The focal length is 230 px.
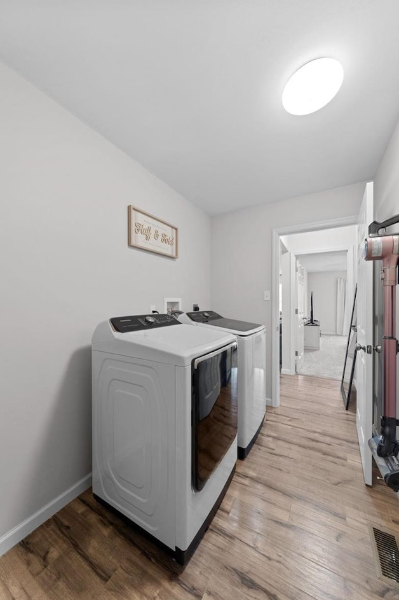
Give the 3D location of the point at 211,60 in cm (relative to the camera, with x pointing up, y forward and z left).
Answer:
(117, 113, -6)

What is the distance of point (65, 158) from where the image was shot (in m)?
1.40

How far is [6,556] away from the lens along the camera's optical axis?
43.1 inches

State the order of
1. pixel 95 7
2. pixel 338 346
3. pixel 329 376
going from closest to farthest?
pixel 95 7 → pixel 329 376 → pixel 338 346

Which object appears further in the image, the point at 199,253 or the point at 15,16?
the point at 199,253

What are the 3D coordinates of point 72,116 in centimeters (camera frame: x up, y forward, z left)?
(114, 145, 79)

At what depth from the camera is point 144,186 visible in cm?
202

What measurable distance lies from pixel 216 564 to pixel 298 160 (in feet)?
8.72

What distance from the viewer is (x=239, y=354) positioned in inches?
68.6

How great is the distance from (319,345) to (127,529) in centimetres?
612

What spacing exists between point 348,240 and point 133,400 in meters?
4.39

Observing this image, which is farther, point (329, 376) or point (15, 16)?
point (329, 376)

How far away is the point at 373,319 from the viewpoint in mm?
1800

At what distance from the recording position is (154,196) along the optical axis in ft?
7.00

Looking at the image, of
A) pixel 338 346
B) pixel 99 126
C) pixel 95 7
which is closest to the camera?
pixel 95 7

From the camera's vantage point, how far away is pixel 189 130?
1.60 meters

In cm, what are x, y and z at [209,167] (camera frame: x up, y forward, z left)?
(118, 207, -9)

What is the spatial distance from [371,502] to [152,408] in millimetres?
1476

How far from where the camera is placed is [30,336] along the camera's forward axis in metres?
1.23

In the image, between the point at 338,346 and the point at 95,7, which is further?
the point at 338,346

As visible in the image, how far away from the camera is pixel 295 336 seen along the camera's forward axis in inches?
154

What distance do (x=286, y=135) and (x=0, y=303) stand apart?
80.5 inches

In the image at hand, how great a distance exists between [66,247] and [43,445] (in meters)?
1.14
